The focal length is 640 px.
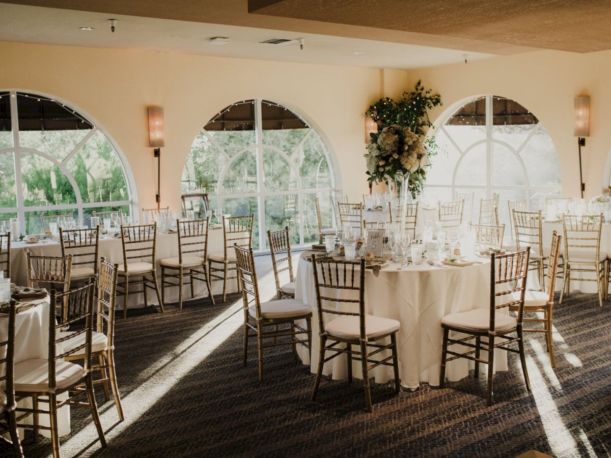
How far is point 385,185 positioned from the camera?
12.4 m

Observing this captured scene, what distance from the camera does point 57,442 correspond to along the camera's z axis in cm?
366

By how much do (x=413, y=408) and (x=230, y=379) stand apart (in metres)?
1.54

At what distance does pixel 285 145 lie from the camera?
37.4 feet

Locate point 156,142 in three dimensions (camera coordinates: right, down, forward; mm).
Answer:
(-2251, -1300, 9617)

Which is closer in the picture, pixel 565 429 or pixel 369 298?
pixel 565 429

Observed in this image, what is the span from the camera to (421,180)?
11.8 m

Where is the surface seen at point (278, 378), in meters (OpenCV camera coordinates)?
(-0.22, 1.21, 5.14)

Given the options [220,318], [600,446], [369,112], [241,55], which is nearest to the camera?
[600,446]

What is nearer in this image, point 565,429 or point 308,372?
point 565,429

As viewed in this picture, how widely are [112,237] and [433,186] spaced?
6576mm

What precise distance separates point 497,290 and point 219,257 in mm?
4021

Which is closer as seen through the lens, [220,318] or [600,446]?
[600,446]

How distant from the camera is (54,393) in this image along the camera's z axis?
3668mm

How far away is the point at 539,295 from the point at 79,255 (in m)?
4.78

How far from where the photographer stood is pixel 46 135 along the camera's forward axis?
9.09 meters

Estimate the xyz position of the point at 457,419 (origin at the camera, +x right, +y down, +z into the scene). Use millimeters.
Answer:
(1019, 1279, 4281)

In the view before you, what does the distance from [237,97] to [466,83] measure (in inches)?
160

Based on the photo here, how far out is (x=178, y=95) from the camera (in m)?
9.89

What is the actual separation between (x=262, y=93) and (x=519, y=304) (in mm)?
6941

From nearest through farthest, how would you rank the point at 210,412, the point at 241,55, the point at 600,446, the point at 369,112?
the point at 600,446, the point at 210,412, the point at 241,55, the point at 369,112

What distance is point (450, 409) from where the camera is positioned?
445cm

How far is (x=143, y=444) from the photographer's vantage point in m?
4.07
